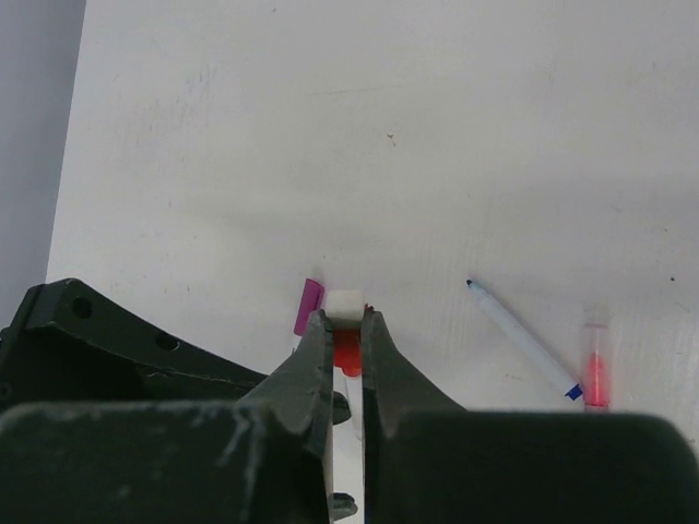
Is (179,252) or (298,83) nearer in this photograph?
(298,83)

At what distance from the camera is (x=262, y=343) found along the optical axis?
377mm

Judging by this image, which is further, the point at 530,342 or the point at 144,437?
the point at 530,342

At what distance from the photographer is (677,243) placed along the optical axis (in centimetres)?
22.7

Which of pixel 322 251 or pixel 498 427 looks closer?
pixel 498 427

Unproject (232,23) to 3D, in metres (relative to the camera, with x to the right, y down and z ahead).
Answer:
(-0.108, -0.220, 0.436)

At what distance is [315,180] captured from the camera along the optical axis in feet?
1.184

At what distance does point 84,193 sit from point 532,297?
1.729 feet

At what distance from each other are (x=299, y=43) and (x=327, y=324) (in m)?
0.323

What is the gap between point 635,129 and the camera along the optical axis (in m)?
0.242

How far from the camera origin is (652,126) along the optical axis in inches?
9.35

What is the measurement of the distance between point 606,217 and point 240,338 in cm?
28.2

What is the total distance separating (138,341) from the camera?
0.173 meters

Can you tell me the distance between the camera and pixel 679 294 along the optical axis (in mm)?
225

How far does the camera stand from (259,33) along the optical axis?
41.3 centimetres

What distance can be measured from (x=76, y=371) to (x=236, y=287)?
0.233 m

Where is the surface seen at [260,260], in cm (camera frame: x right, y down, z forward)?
(-7.3, -0.1, 38.6)
